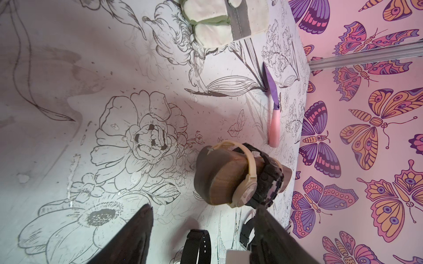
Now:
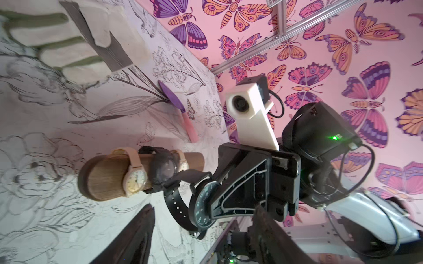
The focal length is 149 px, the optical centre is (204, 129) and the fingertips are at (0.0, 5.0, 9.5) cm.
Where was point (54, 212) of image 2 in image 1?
[154, 181]
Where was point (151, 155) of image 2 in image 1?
[261, 163]
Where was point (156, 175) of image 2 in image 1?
[265, 193]
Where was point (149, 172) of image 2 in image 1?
[257, 185]
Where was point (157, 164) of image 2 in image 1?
[268, 180]
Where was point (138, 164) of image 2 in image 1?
[254, 174]
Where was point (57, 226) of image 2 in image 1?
[153, 196]
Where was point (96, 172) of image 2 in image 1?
[221, 174]
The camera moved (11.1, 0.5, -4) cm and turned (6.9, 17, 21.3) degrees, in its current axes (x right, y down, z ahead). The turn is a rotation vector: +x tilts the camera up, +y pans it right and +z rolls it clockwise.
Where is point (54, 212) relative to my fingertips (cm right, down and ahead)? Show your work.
Match in image 1: (154, 181)
Lens distortion: small
With the camera's turn undone = (154, 181) rotated by (-6.9, -17, -21.3) degrees = (126, 239)
Shift in x = 126 - 54 = 72 px
Pixels from centre = 126 - 204 = -78 px
Depth = (focal length * move right - pixels from centre * move ahead) / shift = (149 * 11.1 - (-78) * (-4)) / 72 = (1653.9 - 312) / 72 = 1341.9 / 72 = 18.6 cm
Right of the camera ~ -18.9 cm
Down from the camera ~ 9.9 cm
Offset = (right, down, depth) - fingertips = (-18.9, 9.9, 18.6) - (0.0, 5.0, 9.5) = (-18.9, 4.9, 9.1) cm
Between the fingers? no
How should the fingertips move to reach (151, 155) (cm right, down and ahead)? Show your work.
Match in image 1: (261, 163)
Lens distortion: small
With the camera's turn undone = (261, 163) rotated by (-6.9, -17, -21.3) degrees = (227, 165)
Shift in x = 227 - 151 = 76 px
Pixels from centre = 227 - 204 = 23 px
Depth = (focal length * move right - pixels from centre * move ahead) / shift = (149 * 11.1 - 23 * (-4)) / 76 = (1653.9 - (-92)) / 76 = 1745.9 / 76 = 23.0 cm
Right of the camera ~ -8.1 cm
Down from the camera ~ 3.7 cm
Offset = (right, down, depth) - fingertips = (-8.1, 3.7, 23.0) - (0.0, 5.0, 9.5) = (-8.1, -1.3, 13.5) cm
Between the fingers? no
